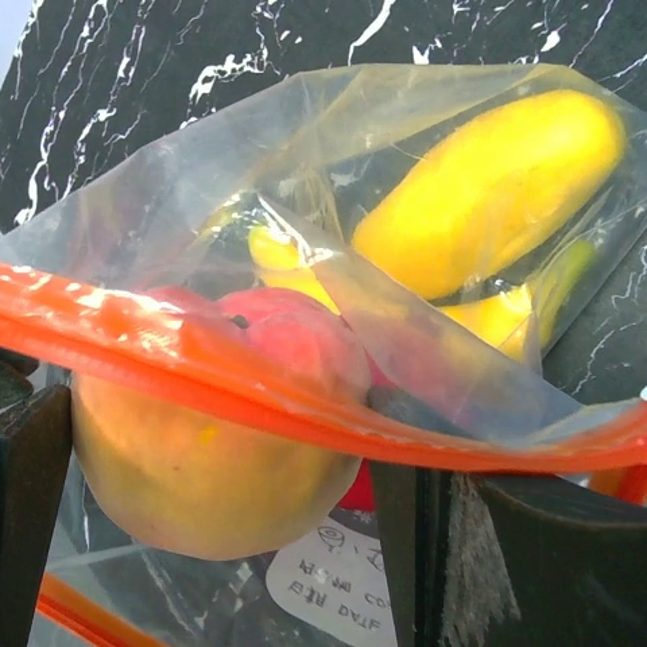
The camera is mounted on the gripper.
What direction, left or right, puts the gripper in line with the yellow fruit at <498, 188>? right
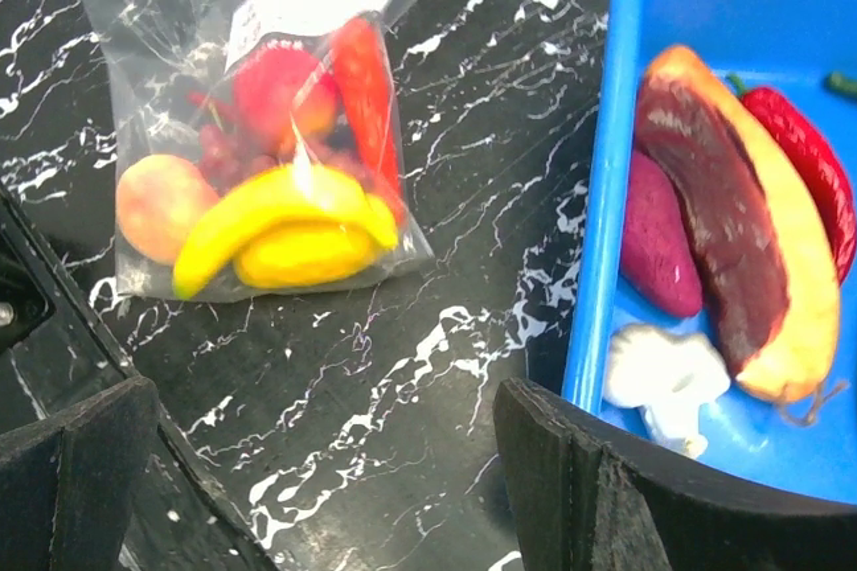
What direction, left or right, puts the gripper in line with the red chili at <798, 138>? right
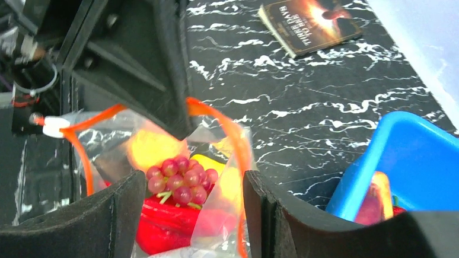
What direction, left or right, puts the gripper in line with the blue tub at <412, 150>? right
